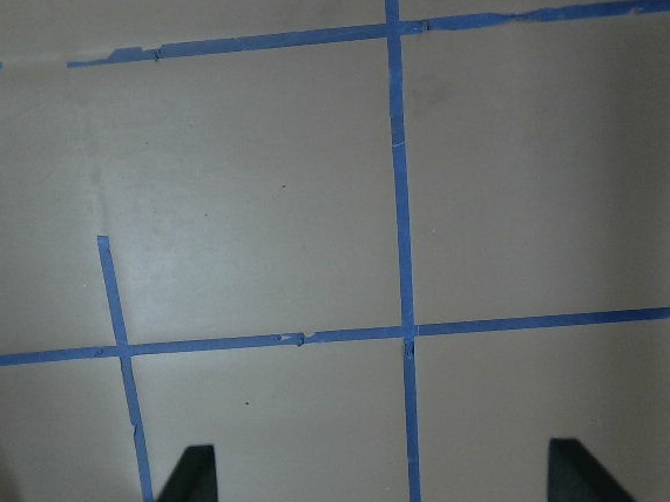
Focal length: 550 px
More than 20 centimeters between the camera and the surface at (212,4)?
Yes
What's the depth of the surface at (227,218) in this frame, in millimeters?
446
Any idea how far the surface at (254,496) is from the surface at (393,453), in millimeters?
137
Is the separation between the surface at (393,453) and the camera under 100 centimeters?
Yes
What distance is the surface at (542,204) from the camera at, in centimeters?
44
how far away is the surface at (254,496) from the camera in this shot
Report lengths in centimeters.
51
